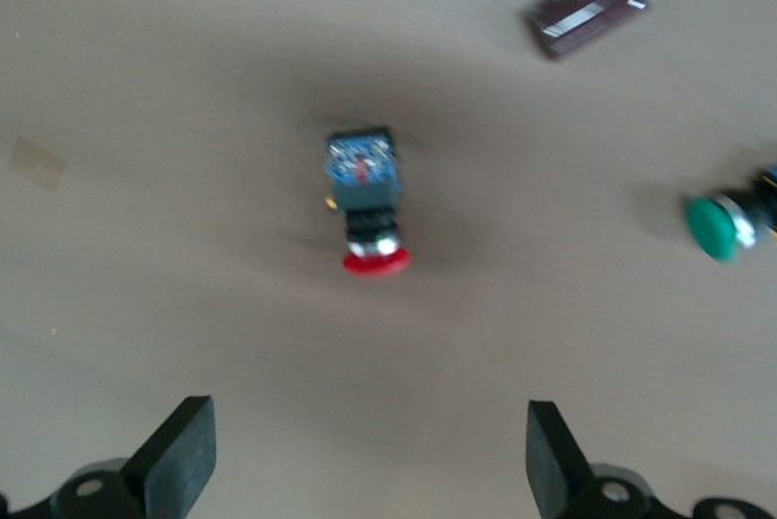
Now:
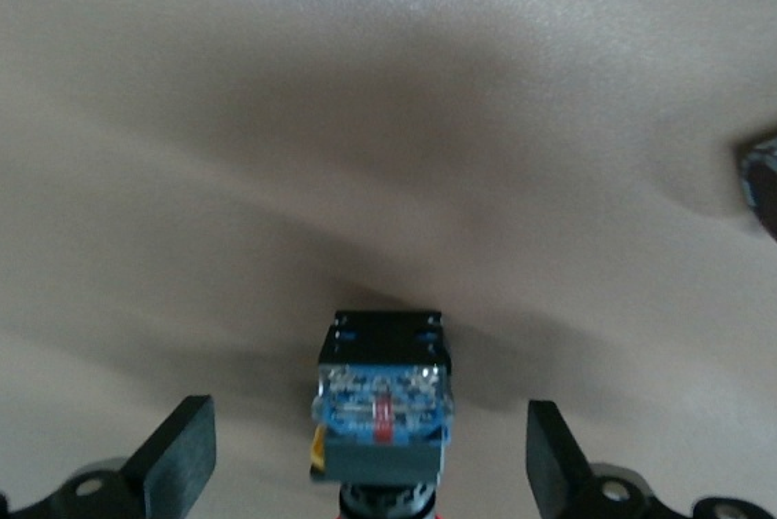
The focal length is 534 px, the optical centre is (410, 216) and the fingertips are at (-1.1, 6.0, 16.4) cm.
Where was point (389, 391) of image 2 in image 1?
[362, 153]
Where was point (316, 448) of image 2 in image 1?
[331, 196]
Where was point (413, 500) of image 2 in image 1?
[380, 217]
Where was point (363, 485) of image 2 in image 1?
[356, 211]
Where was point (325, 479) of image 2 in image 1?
[336, 210]
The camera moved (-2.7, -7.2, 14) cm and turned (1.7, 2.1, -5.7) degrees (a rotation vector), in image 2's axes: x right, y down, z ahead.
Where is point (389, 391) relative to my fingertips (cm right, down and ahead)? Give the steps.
Same point in image 1: (362, 153)
Lens distortion: small
Corrected for the turn = (362, 153) rotated by (-1.7, -2.1, 5.7) degrees = (348, 163)
Parallax in y = 163 - 391 = -228 px
Pixels from centre = 163 - 216 = -53 px
Depth = (focal length * move down - pixels from centre * move ahead) / parallax = (534 * (-7.2) - (-53) * 14) / (-228) = (-3844.8 - (-742)) / (-228) = -3102.8 / (-228) = 13.6 cm
Right of the camera = (x - centre x) * depth / focal length = (389 - 410) * 13.6 / 534 = -0.5 cm
Down from the camera = (y - centre y) * depth / focal length = (391 - 216) * 13.6 / 534 = 4.5 cm
From the fingertips = (right, down, depth) - fingertips = (-0.5, 4.5, 13.6) - (-1.1, 6.0, 16.4) = (0.6, -1.5, -2.8) cm
Would the fingertips close on that exact spot? no
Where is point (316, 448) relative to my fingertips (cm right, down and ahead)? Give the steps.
Same point in image 1: (331, 196)
Lens distortion: small
Corrected for the turn = (331, 196) rotated by (-1.7, -2.1, 5.7) degrees = (313, 203)
Parallax in y = 203 - 448 = -245 px
Pixels from centre = 203 - 216 = -13 px
Depth = (focal length * move down - pixels from centre * move ahead) / parallax = (534 * (-7.2) - (-13) * 14) / (-245) = (-3844.8 - (-182)) / (-245) = -3662.8 / (-245) = 15.0 cm
Right of the camera = (x - centre x) * depth / focal length = (316 - 410) * 15.0 / 534 = -2.6 cm
Down from the camera = (y - centre y) * depth / focal length = (448 - 216) * 15.0 / 534 = 6.5 cm
From the fingertips = (right, down, depth) - fingertips = (-2.6, 6.5, 15.0) - (-1.1, 6.0, 16.4) = (-1.5, 0.5, -1.4) cm
Would the fingertips close on that exact spot? yes
